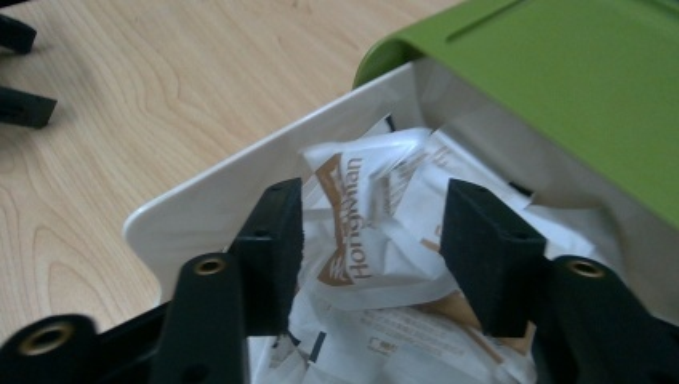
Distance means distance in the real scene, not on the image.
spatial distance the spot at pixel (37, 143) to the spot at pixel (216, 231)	20.7 cm.
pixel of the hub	Not found.
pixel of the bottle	Not found.
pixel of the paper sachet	(353, 232)
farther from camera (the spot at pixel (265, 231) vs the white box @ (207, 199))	The white box @ (207, 199).
